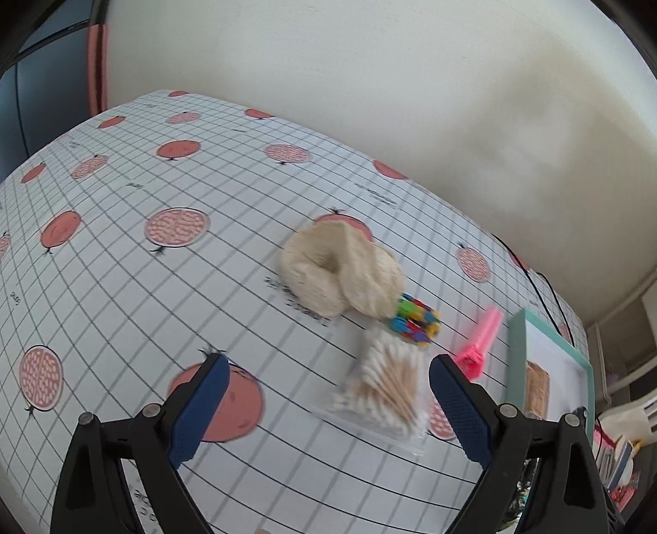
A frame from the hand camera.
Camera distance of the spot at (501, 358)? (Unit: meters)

0.25 m

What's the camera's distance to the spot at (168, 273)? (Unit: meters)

0.20 m

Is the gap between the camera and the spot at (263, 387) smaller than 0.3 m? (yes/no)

Yes

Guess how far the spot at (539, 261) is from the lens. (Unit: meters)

0.44 m

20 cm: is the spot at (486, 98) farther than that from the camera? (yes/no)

Yes

